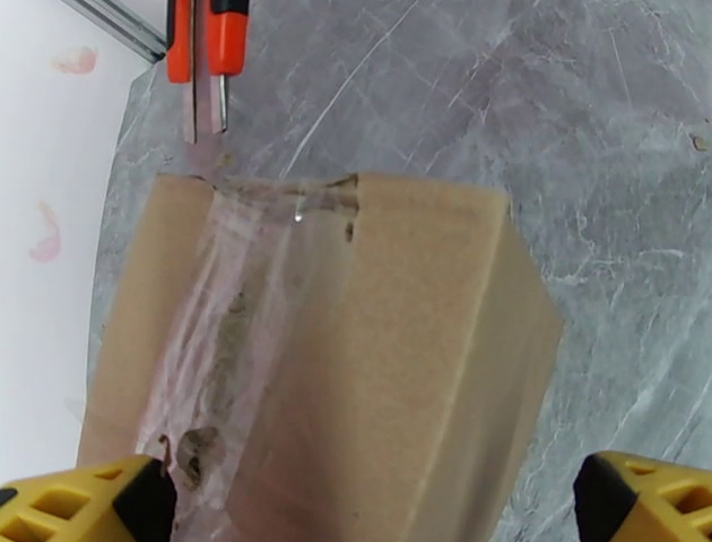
Q: Say the depth of the surface at (x=18, y=78). Give it in mm. Number only.
A: 399
Q: Given the grey marble table at pixel (x=637, y=181) and the express box at pixel (x=389, y=351), return the one farther from the camera.
A: grey marble table
Q: Find the real distance, not the image one, between the express box at pixel (x=389, y=351) and the surface at (x=268, y=136). Give it in mm. Number only.
A: 319
Q: The surface at (x=18, y=78) and the grey marble table at pixel (x=637, y=181): distance in mm? Number only.
A: 599
Q: How far back from the lens is the surface at (x=693, y=444) in mm? Number only.
A: 182
Q: Tell me which of the surface at (x=268, y=136) and the surface at (x=511, y=32) sits nearer to the lens.
A: surface at (x=511, y=32)
Q: Depth estimate for the surface at (x=211, y=224), please. Give it in mm. Number only.
A: 140
